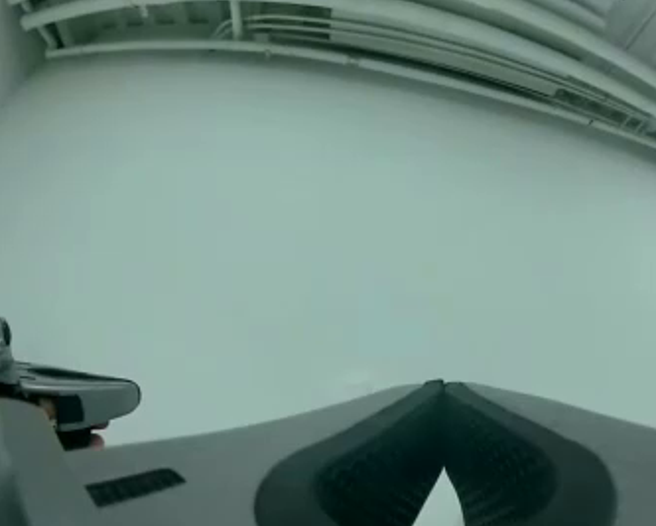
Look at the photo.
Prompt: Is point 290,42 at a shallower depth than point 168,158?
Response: no

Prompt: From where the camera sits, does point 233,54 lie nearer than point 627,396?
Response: no

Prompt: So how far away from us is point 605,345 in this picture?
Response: 77.1 centimeters

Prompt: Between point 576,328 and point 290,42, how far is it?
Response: 180.7 centimeters

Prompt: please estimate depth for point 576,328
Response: 81.0 centimeters

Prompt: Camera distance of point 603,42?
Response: 73.9 centimeters

